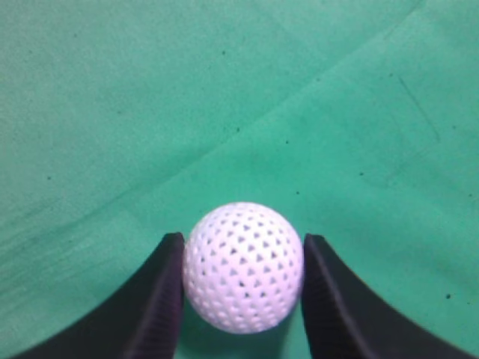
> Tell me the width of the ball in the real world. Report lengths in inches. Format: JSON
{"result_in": 1.3}
